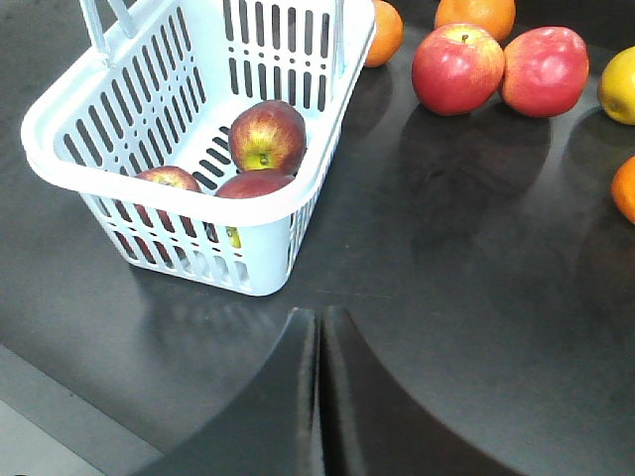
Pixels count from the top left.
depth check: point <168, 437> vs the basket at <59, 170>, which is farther Point <168, 437> is deeper.
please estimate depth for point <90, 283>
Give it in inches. 16.4 inches.
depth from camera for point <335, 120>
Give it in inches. About 13.0 inches from the camera.
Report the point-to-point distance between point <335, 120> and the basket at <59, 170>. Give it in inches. Roughly 6.8 inches in a straight line.
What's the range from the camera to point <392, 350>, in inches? Estimated at 15.4 inches.
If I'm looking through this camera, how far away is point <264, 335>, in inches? Roughly 15.5 inches.
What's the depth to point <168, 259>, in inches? Maybe 15.6 inches.
